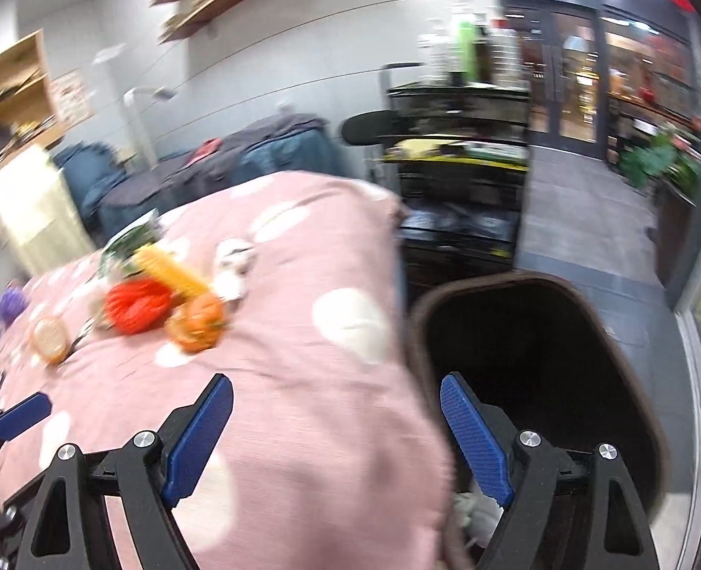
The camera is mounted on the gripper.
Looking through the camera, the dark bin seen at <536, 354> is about 341 mm away.
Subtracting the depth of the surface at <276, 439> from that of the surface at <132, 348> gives 132 mm.
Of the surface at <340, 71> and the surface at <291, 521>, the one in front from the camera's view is the surface at <291, 521>.
